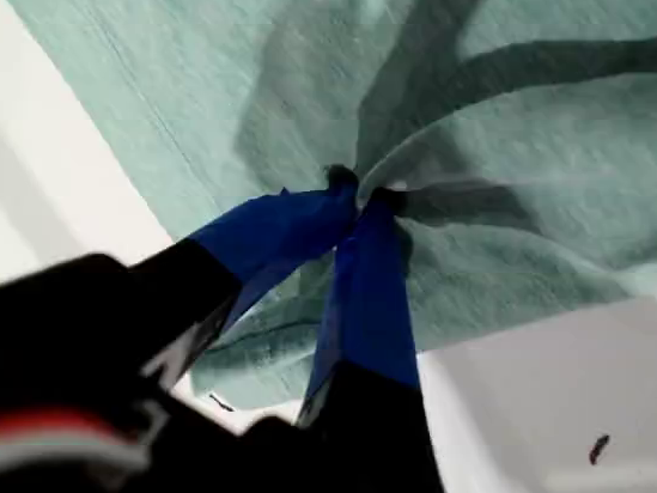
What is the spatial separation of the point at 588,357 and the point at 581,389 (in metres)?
0.01

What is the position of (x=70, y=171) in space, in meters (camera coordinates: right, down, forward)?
(-0.091, -0.026, 0.209)

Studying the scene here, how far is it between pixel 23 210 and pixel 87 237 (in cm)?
3.3

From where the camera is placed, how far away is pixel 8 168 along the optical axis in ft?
0.74

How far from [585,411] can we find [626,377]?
0.02 m

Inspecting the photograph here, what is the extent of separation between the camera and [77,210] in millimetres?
220

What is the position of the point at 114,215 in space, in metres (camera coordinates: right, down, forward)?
(-0.076, -0.011, 0.212)

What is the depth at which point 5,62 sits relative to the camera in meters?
0.20

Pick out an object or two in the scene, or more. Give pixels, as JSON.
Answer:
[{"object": "tshirt", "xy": [540, 127]}]

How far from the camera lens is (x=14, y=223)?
245 millimetres

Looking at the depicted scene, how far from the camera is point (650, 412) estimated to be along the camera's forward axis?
0.15 m

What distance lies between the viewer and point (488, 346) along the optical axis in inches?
6.41

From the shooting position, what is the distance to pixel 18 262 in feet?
0.86

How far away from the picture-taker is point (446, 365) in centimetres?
17.4

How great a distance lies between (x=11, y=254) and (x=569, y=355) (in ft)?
0.75
